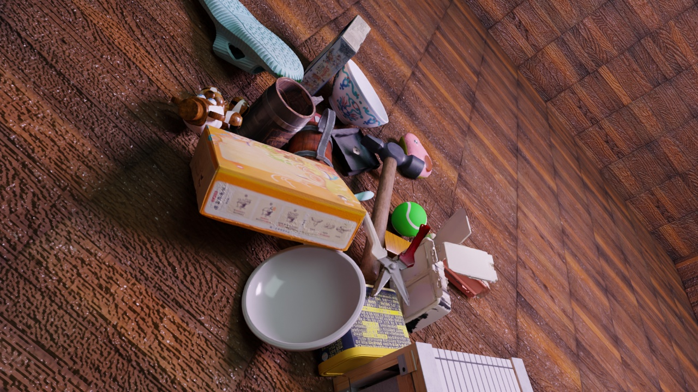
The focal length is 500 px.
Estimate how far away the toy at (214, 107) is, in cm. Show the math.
Edges: (178, 114), (247, 102)
Physical size ≈ 9.5 cm
Apparent size = sqrt((247 - 178)^2 + (114 - 102)^2) = 70 px
Distance = focal length * physical size / apparent size = 500 * 9.5 / 70 = 67.9 cm
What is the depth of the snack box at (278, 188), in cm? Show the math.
Edges: (190, 165), (361, 223)
Physical size ≈ 23.2 cm
Apparent size = sqrt((361 - 190)^2 + (223 - 165)^2) = 181 px
Distance = focal length * physical size / apparent size = 500 * 23.2 / 181 = 64.1 cm
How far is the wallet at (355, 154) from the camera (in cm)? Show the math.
Edges: (337, 128), (360, 173)
Physical size ≈ 9.6 cm
Apparent size = sqrt((360 - 337)^2 + (173 - 128)^2) = 51 px
Distance = focal length * physical size / apparent size = 500 * 9.6 / 51 = 94.1 cm
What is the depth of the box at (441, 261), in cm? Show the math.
Edges: (403, 317), (493, 257)
Physical size ≈ 16.7 cm
Apparent size = sqrt((493 - 403)^2 + (317 - 257)^2) = 108 px
Distance = focal length * physical size / apparent size = 500 * 16.7 / 108 = 77.3 cm
